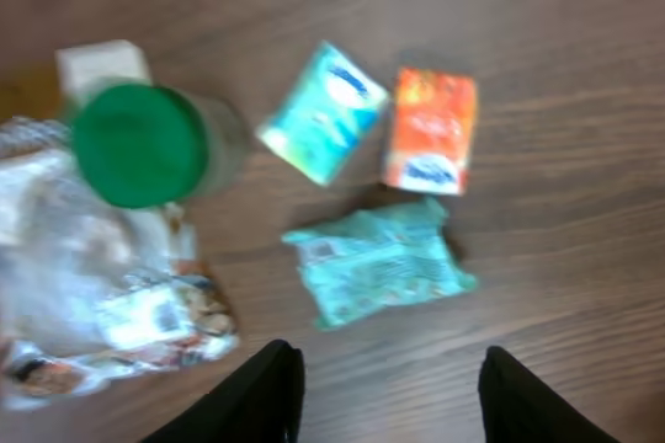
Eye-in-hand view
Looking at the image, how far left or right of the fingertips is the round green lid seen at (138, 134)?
Left 12.4 centimetres.
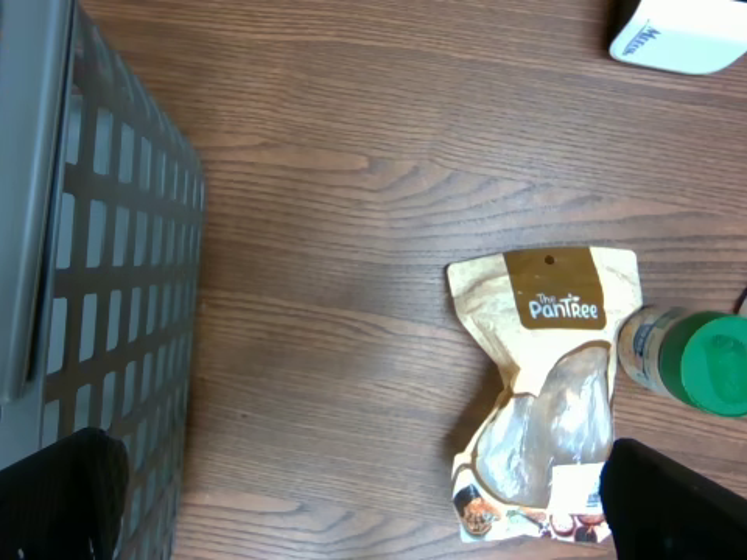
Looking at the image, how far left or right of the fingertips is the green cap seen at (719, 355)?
Right 23.0 centimetres.
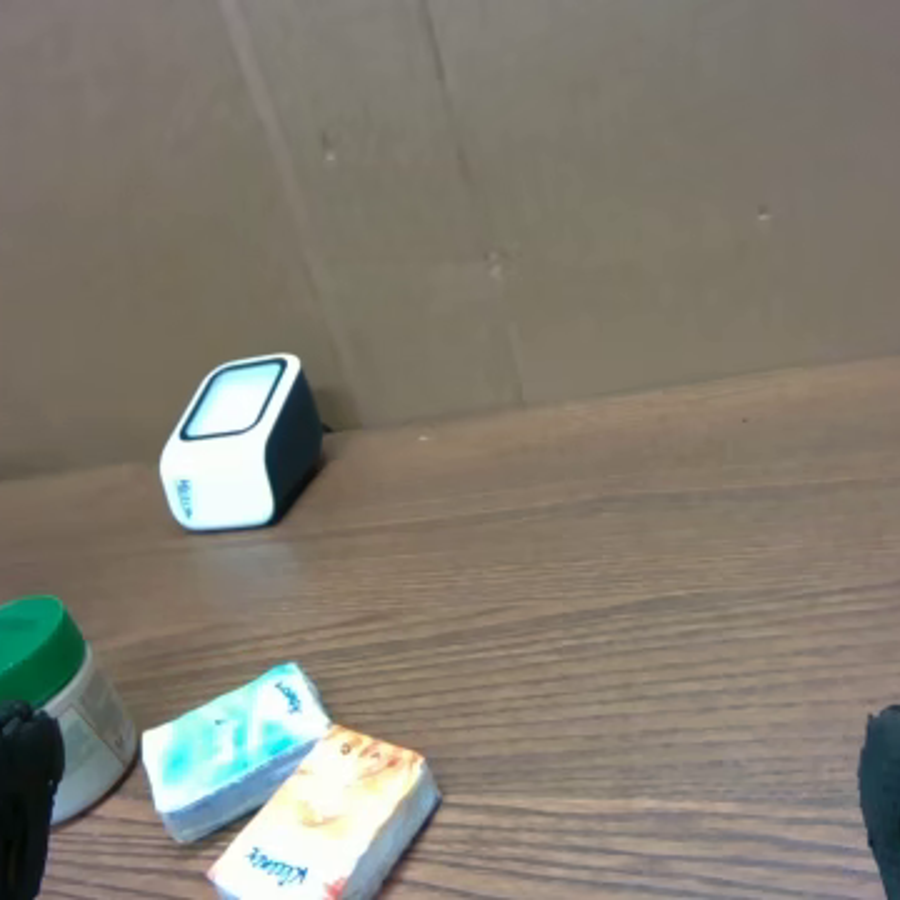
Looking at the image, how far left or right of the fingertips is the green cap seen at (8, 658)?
Left 19.9 centimetres.
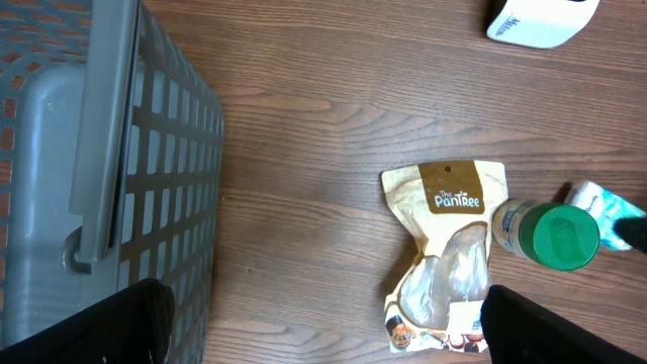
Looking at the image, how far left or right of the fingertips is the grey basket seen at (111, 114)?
Left 8.3 centimetres.
